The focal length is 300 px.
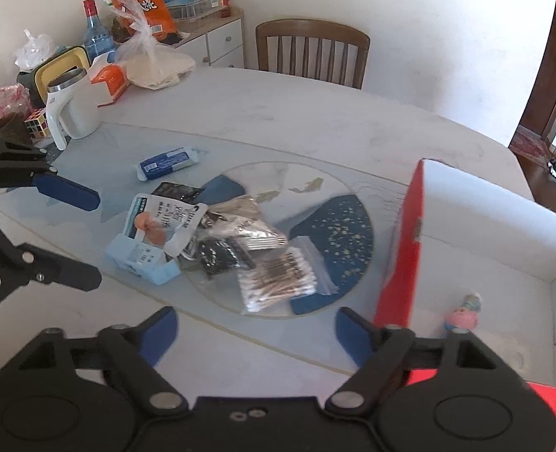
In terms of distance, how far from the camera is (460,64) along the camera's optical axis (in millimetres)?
899

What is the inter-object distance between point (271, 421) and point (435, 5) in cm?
125.6

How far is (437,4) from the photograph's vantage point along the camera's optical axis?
77.5 centimetres

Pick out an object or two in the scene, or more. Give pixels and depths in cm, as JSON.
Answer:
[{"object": "blue wrapped pack", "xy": [168, 162], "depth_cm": 40.9}, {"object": "wooden chair", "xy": [312, 50], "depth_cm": 106.3}, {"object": "white printed pouch", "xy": [163, 216], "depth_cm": 32.9}, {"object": "round table", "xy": [306, 102], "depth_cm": 55.2}, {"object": "light blue carton", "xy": [141, 257], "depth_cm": 28.9}]

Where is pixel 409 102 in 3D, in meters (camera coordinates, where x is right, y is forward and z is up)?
(0.551, 1.112, 0.509)

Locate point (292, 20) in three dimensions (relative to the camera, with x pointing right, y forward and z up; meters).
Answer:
(0.070, 0.968, 0.775)

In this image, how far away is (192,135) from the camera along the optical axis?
47.6 cm

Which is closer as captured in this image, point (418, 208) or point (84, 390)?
point (84, 390)

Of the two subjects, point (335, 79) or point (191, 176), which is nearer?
point (191, 176)

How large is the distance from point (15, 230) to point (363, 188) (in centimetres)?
53.0

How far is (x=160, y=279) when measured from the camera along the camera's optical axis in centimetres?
29.3

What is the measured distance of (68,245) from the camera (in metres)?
0.332

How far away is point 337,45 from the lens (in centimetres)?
102.7

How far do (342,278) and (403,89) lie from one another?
108.6 cm

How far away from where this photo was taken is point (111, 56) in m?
0.575

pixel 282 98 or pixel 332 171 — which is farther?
pixel 282 98

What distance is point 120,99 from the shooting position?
0.585 m

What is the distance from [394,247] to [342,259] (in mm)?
59
